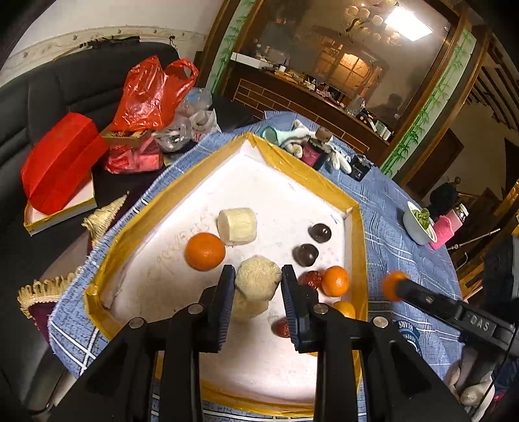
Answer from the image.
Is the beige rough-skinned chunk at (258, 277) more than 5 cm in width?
No.

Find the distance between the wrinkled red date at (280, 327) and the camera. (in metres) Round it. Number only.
0.17

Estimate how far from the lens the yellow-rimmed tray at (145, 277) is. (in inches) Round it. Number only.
6

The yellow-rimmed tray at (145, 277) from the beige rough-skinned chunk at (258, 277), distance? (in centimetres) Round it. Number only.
10

